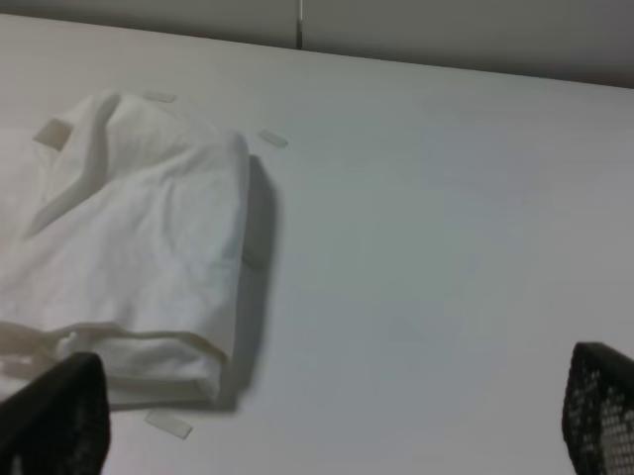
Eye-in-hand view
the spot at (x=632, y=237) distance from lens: 476 mm
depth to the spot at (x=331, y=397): 367 mm
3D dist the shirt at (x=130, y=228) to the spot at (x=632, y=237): 381 mm
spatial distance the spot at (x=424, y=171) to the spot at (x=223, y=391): 267 mm
